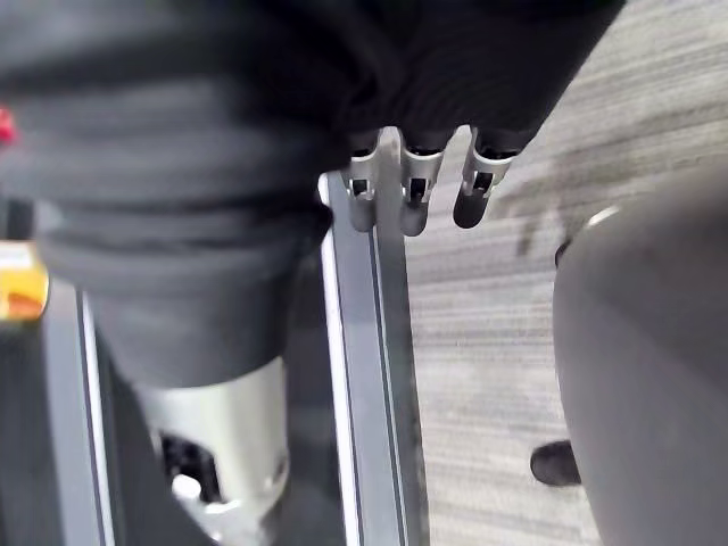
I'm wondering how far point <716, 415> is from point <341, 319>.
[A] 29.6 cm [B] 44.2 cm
[B]
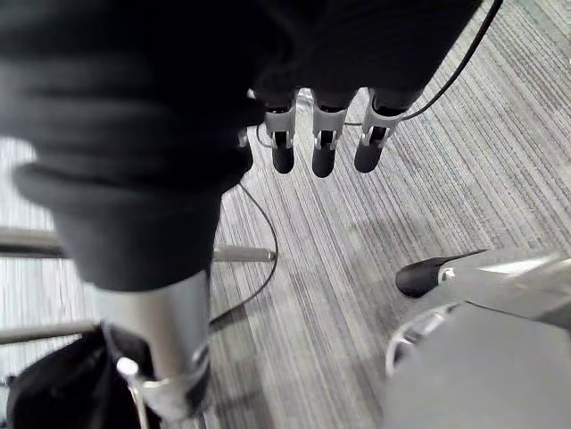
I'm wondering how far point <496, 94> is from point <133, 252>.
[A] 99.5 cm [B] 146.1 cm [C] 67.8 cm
[C]
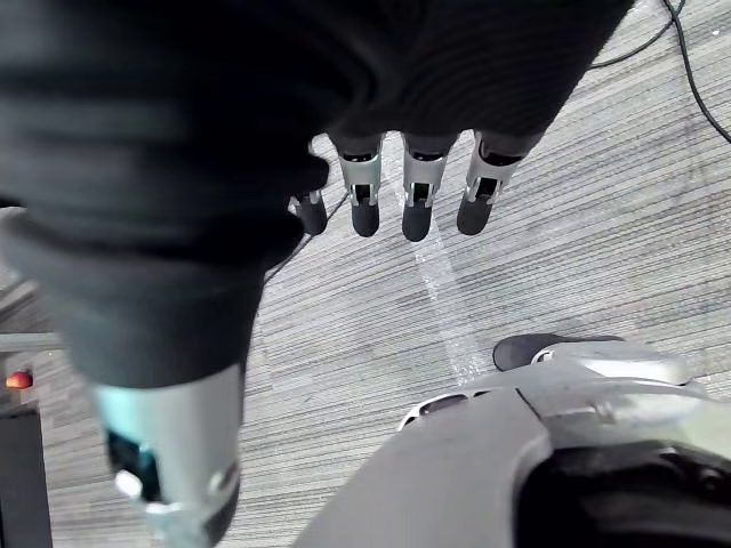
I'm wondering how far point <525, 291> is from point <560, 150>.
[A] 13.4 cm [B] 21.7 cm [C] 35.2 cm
[B]
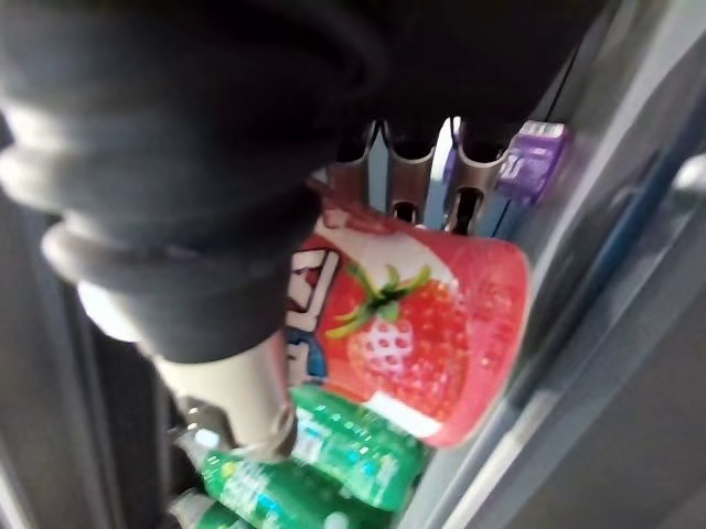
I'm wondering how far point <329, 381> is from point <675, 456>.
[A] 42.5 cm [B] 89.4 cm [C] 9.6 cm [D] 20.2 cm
[C]
